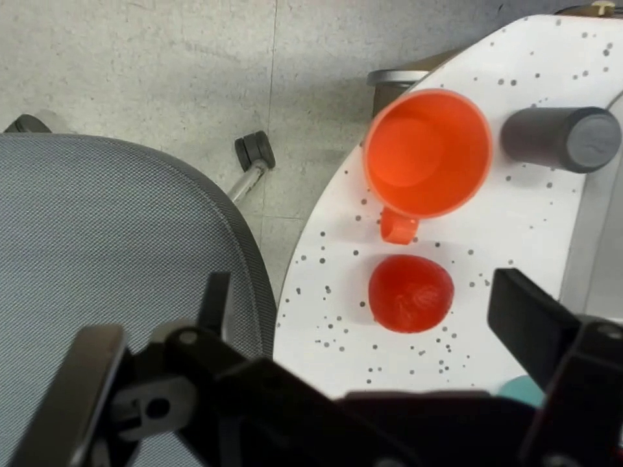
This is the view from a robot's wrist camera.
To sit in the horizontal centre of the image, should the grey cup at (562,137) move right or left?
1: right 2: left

2

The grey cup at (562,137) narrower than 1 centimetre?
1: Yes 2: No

2

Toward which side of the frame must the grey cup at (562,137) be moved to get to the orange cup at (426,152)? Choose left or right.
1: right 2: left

2

